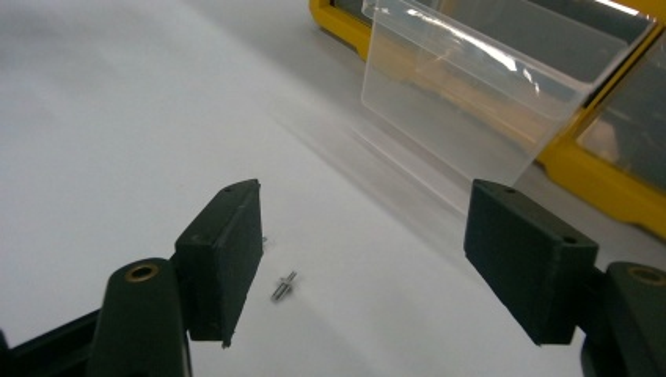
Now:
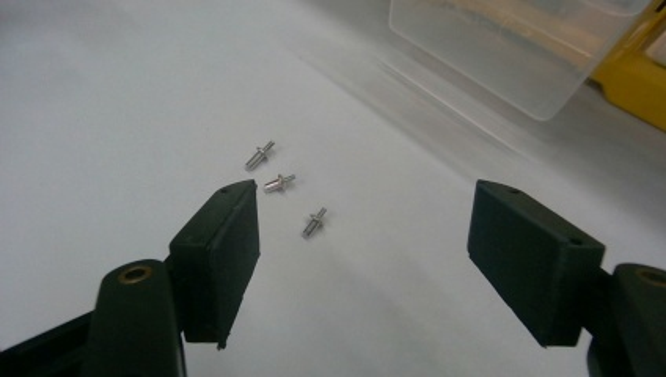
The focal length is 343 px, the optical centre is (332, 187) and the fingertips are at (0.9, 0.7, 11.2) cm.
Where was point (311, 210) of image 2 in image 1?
[282, 273]
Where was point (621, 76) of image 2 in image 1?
[559, 158]
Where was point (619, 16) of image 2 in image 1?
[555, 110]
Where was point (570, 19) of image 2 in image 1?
[516, 109]
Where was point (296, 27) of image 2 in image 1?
[275, 93]
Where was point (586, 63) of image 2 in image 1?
[532, 146]
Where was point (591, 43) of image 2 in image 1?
[534, 130]
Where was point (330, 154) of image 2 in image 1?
[303, 217]
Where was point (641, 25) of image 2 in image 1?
[575, 117]
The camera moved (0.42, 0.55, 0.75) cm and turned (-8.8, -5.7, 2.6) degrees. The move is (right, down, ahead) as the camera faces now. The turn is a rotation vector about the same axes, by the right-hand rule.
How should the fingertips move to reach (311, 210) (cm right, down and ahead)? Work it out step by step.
Same point in image 1: (282, 273)
Lens distortion: small
Without the rotation = (282, 273) rotated by (8.8, 5.7, -2.6) degrees = (320, 219)
Parallax in x = 320 − 311 = 9 px, too small to triangulate
Depth ≈ 18.3 cm
Right of the camera = (x − centre x) × depth ÷ focal length = (311 − 332) × 18.3 ÷ 343 = -1.1 cm
Down from the camera = (y − centre y) × depth ÷ focal length = (210 − 187) × 18.3 ÷ 343 = 1.2 cm
Offset = (right, down, depth) − fingertips = (-1.1, 1.2, 18.3) − (0.9, 0.7, 11.2) = (-2.0, 0.5, 7.1) cm
Between the fingers? no
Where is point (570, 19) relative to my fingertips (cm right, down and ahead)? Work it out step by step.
Same point in image 1: (516, 109)
Lens distortion: small
Without the rotation = (516, 109) rotated by (8.8, 5.7, -2.6) degrees = (569, 34)
Parallax in y = 34 − 19 = 15 px
Pixels from centre = 34 − 187 = -153 px
Depth = (focal length × move down − pixels from centre × move ahead) ÷ parallax = (343 × 0.55 − (-153) × 0.75) ÷ 15 = (188.65 − (-114.75)) ÷ 15 = 303.4 ÷ 15 = 20.2 cm
Right of the camera ≈ 14.2 cm
Down from the camera ≈ -10.1 cm
Offset = (right, down, depth) − fingertips = (14.2, -10.1, 20.2) − (0.9, 0.7, 11.2) = (13.3, -10.8, 9.0) cm
Between the fingers? no
